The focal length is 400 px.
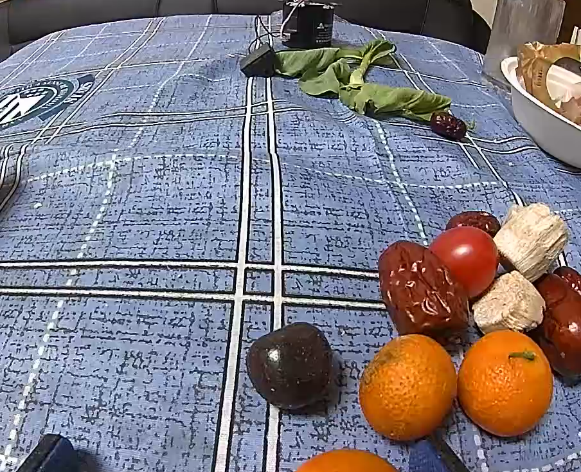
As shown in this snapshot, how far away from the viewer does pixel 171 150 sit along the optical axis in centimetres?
21.7

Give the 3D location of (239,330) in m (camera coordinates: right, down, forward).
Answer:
(-0.018, 0.033, 0.134)

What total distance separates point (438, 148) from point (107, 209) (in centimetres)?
19.2

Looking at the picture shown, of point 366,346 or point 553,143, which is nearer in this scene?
point 366,346

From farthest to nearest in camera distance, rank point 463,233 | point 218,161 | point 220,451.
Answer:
point 218,161 → point 463,233 → point 220,451

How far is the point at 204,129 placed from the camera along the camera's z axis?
23.8cm

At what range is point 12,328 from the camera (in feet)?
0.40

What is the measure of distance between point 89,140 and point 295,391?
0.21 m

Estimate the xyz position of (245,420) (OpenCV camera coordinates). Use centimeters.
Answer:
(-1.3, 5.5, 10.8)

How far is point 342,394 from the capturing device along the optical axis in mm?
118

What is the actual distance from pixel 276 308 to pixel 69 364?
0.08 m

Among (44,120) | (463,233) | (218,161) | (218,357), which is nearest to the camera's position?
(218,357)

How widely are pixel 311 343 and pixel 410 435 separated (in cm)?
3.9

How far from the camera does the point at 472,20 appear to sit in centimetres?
104.9

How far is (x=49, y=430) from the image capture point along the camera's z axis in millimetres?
96

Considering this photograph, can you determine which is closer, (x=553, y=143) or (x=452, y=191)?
(x=452, y=191)

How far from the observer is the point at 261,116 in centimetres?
25.3

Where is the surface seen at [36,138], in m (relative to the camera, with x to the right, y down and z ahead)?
(-0.179, -0.082, 0.242)

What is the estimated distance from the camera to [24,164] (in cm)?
20.0

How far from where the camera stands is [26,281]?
0.464 feet

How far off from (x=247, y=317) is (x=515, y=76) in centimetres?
31.6

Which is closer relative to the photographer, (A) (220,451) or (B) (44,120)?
(A) (220,451)
